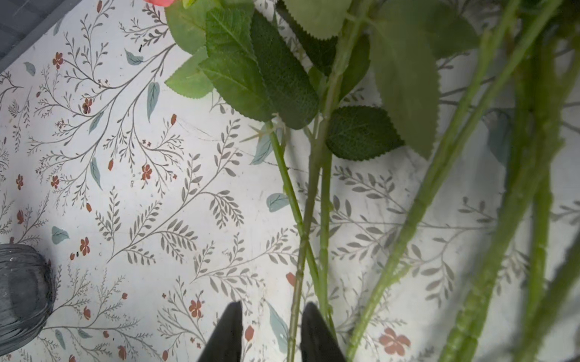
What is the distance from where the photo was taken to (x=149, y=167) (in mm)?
210

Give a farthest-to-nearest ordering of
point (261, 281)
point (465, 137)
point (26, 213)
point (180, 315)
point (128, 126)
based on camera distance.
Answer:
point (26, 213) > point (128, 126) > point (180, 315) > point (261, 281) > point (465, 137)

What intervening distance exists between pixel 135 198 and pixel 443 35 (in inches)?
9.66

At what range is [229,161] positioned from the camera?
183 mm

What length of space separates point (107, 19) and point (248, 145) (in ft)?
0.65

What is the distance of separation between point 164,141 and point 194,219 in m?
0.07

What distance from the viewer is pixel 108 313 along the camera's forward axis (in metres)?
0.23

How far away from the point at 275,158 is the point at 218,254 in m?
0.08

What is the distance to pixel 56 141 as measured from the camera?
25.6 centimetres

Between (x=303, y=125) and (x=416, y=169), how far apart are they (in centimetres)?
6.6

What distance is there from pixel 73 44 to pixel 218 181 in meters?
0.23

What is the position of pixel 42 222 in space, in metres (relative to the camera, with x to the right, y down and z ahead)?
(-0.275, 0.043, 0.264)

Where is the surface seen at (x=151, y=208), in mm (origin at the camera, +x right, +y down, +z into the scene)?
(-119, 22, 209)

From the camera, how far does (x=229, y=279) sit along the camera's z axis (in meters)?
0.18

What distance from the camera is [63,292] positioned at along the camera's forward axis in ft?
0.82

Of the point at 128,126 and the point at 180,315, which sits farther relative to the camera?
the point at 128,126

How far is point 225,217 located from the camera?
0.18 meters

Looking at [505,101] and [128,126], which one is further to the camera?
[128,126]

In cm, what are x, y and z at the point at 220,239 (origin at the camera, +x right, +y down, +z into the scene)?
(-5.2, 4.0, 18.5)

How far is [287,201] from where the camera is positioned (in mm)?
168

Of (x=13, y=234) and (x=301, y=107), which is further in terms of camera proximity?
(x=13, y=234)

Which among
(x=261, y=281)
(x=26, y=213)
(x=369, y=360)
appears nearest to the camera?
(x=369, y=360)

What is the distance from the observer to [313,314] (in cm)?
8.2
